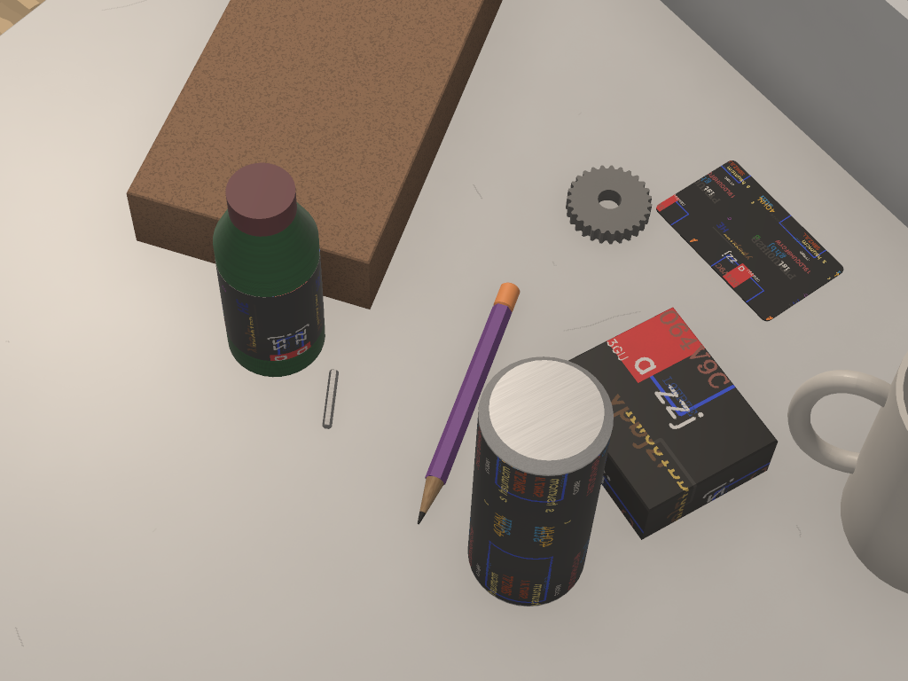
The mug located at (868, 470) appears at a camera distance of seventy-eight centimetres.
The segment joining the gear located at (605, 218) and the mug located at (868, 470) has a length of twenty centimetres.
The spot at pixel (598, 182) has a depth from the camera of ninety-one centimetres.
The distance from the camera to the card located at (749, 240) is ninety centimetres.
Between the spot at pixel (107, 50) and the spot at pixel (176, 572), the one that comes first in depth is the spot at pixel (176, 572).
